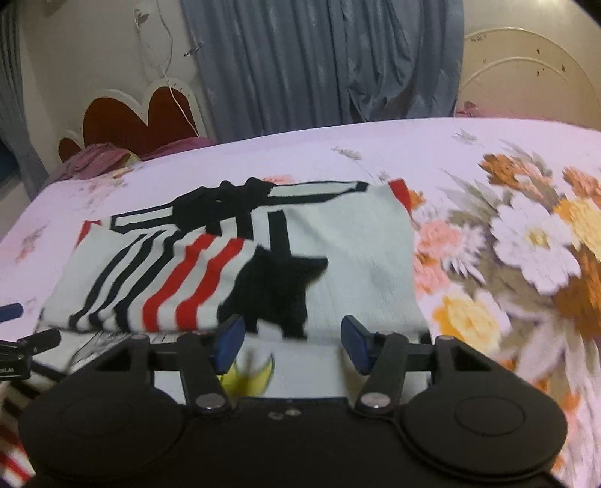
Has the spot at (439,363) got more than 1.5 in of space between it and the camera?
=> Yep
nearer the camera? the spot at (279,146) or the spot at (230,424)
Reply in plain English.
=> The closer one is the spot at (230,424).
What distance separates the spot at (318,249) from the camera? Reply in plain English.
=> That's 10.1 in.
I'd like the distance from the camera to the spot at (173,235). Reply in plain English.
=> Approximately 12.0 in.
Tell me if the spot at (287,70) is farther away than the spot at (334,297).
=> Yep
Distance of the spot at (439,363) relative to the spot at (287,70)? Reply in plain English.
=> They're about 60.5 in apart.
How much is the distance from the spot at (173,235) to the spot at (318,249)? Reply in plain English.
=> Estimated: 6.8 in.
